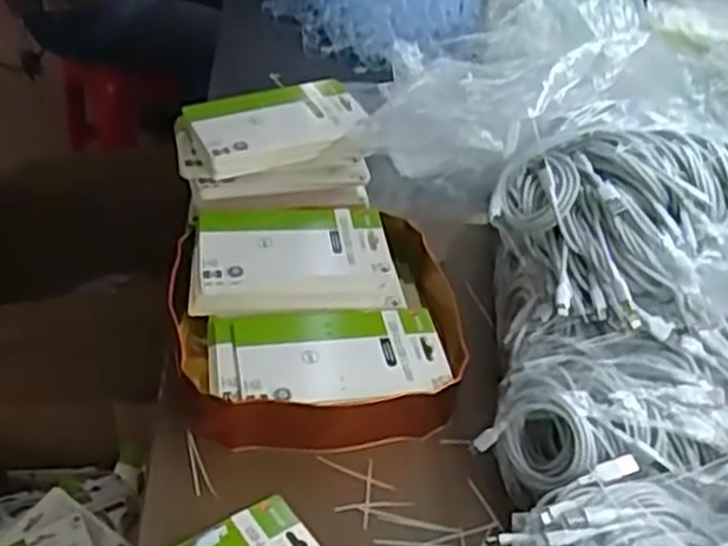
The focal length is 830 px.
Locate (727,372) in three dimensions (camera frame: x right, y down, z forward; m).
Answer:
(0.288, 0.079, 0.682)

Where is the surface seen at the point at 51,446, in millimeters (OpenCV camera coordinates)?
(-437, 242, 1127)

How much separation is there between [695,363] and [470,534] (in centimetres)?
22.6

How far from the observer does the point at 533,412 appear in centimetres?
63.8

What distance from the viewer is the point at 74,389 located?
128.6 centimetres

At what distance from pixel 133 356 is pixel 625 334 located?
83.9 cm

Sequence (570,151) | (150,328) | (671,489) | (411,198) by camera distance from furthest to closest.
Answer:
(150,328), (411,198), (570,151), (671,489)

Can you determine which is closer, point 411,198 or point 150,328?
point 411,198

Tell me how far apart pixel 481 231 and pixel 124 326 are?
641mm

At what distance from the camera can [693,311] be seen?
680 millimetres

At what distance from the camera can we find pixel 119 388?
130.4cm

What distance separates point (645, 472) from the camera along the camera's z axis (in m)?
0.624

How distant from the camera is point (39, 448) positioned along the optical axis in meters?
1.124

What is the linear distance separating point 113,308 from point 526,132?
30.33 inches

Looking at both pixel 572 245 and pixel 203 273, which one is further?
pixel 203 273

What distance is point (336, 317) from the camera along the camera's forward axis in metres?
0.770

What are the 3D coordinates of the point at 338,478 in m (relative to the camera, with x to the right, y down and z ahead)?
(-0.022, 0.170, 0.686)

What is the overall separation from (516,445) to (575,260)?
16.4 centimetres

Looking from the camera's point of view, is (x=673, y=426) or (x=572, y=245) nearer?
(x=673, y=426)

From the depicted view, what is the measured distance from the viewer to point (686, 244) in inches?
26.83

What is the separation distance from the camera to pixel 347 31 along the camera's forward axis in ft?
4.231

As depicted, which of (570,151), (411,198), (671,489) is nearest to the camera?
(671,489)

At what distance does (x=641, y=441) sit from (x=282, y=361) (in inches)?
11.50
